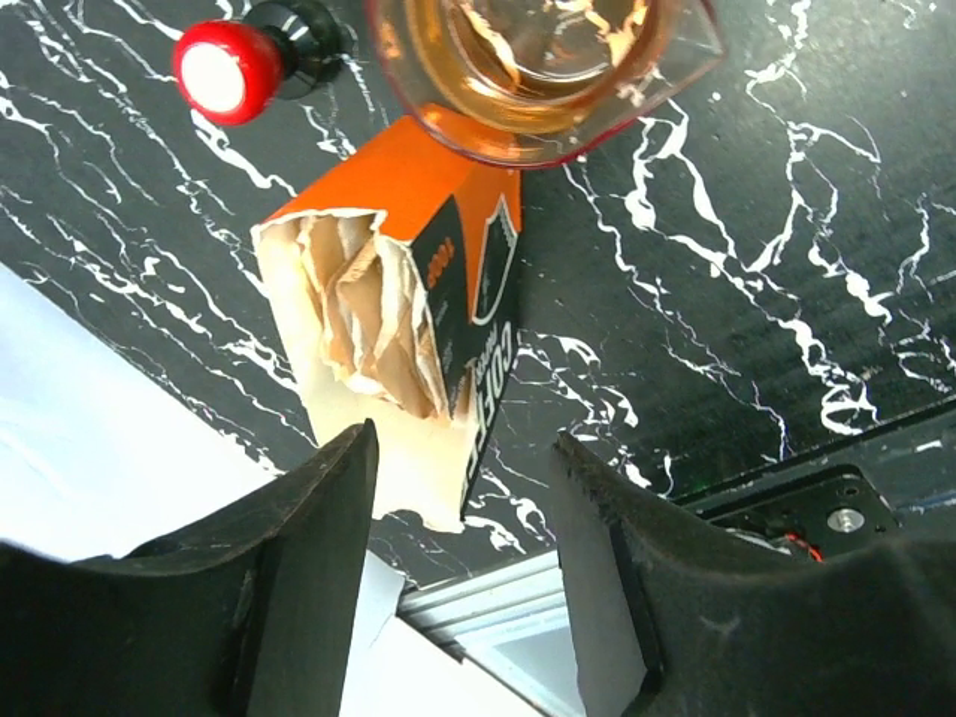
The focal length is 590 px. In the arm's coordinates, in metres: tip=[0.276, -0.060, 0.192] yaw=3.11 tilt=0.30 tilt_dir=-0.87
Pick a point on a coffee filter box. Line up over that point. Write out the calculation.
Coffee filter box: at (386, 265)
Spot straight below the gripper: (539, 187)
Error right in the picture: about -0.033 m
Error up in the picture: about 0.023 m (measured in the arm's xy plane; from this camera angle, the point appears below the landing spot)
Picture right, in the arm's axes = (cos(yaw), sin(yaw)) = (cos(3.11), sin(3.11)) = (-1.000, 0.032)
Picture up, in the arm's axes = (-sin(yaw), cos(yaw)) = (-0.032, -1.000)
Move = error right * picture right + error up * picture up = -0.033 * (-1.000, 0.032) + 0.023 * (-0.032, -1.000) = (0.032, -0.024) m
New position = tip + move = (0.276, -0.060) + (0.032, -0.024) = (0.308, -0.084) m
Distance to move = sqrt(0.032^2 + (-0.024)^2) = 0.040 m
Lined up before the move (within 0.02 m)? 0.040 >= 0.02, so no
